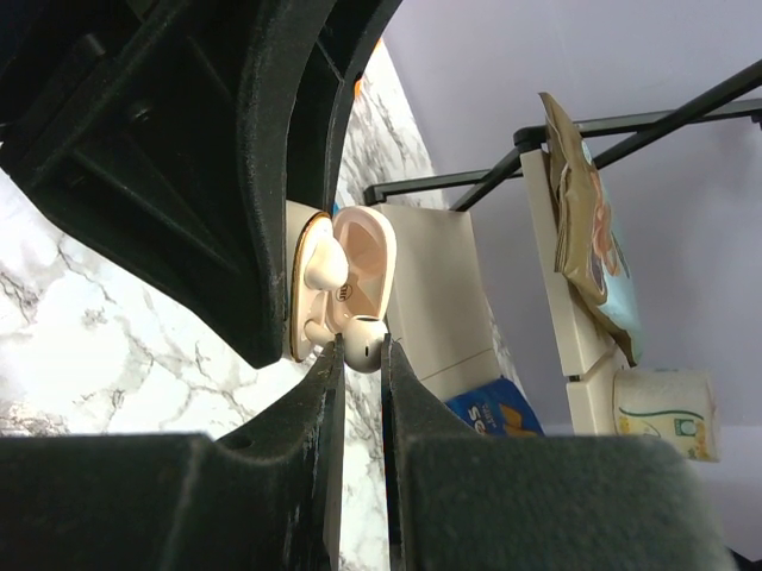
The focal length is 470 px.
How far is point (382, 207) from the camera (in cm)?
59.3
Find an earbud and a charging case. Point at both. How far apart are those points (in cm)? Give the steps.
Earbud: pixel (326, 273), depth ≈ 13.4 cm
Charging case: pixel (361, 231), depth ≈ 14.8 cm
Difference across the image ≈ 1.6 cm
Depth difference = 14.8 - 13.4 = 1.4 cm
Distance = √(difference across the image² + depth difference²) = √(1.6² + 1.4²) = 2.1 cm
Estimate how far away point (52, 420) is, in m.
0.309
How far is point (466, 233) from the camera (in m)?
0.759
